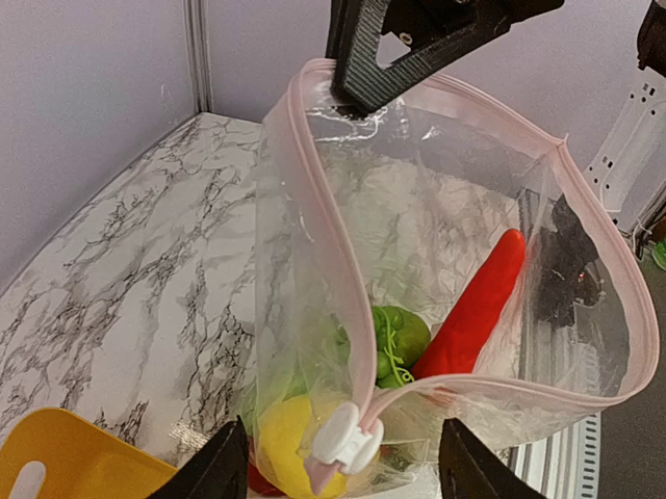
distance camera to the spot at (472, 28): 0.105 m.
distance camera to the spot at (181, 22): 0.562 m.
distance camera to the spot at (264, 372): 0.351 m.
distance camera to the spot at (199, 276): 0.427 m.
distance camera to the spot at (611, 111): 0.450 m.
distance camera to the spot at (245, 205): 0.521 m.
